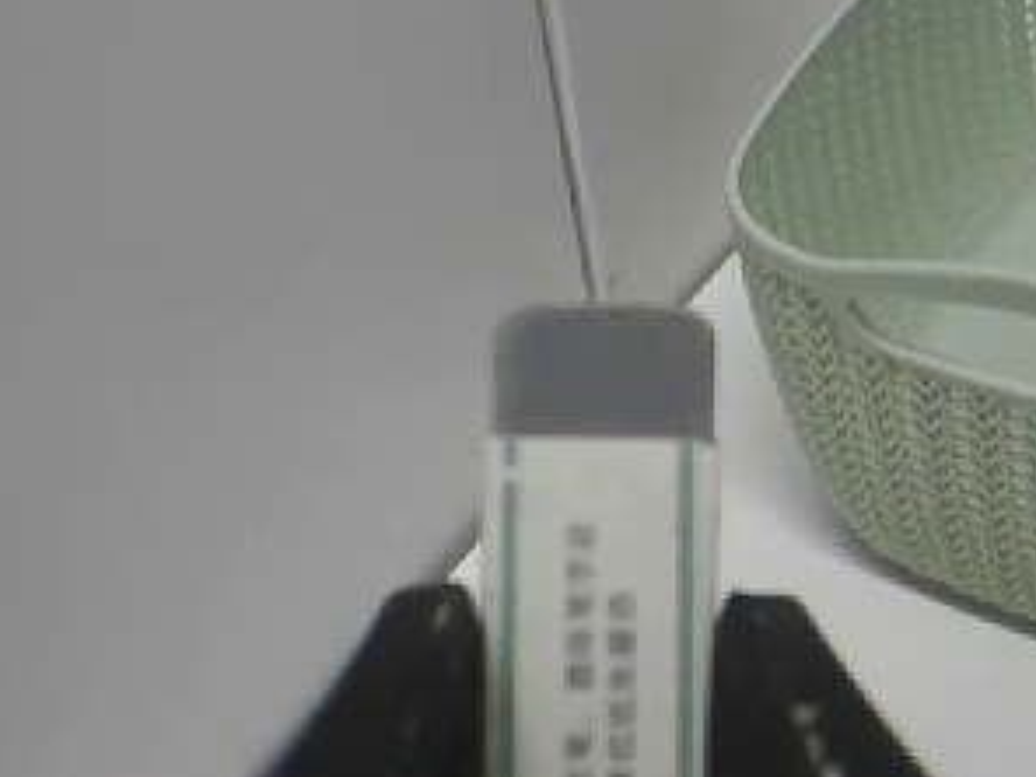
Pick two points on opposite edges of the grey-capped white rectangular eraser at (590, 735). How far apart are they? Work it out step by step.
True size ~ 1.3 cm
Edge pixels: (487, 733), (704, 738)
Size in the image = sqrt((704 - 487)**2 + (738 - 733)**2) = 217 px
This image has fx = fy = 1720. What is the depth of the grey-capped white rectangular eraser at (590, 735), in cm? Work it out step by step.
Depth = focal length * true size / size in the image = 1720 * 1.3 / 217 = 10.3 cm
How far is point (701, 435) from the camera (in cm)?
10.8
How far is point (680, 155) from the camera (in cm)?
45.2
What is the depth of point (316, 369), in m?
0.343
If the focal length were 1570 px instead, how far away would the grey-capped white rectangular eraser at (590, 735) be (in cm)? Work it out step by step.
Depth = focal length * true size / size in the image = 1570 * 1.3 / 217 = 9.4 cm
